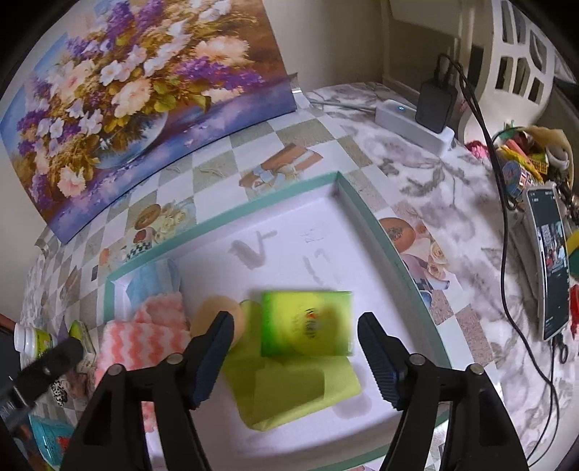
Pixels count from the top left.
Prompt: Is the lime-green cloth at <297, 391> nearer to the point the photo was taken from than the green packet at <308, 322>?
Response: Yes.

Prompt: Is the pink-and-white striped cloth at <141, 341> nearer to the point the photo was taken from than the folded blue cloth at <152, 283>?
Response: Yes.

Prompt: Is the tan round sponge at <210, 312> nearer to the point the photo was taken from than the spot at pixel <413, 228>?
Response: Yes.

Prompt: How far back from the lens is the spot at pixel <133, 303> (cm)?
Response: 18.0

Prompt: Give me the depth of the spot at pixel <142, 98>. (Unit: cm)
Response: 21.8

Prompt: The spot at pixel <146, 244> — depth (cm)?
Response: 24.3

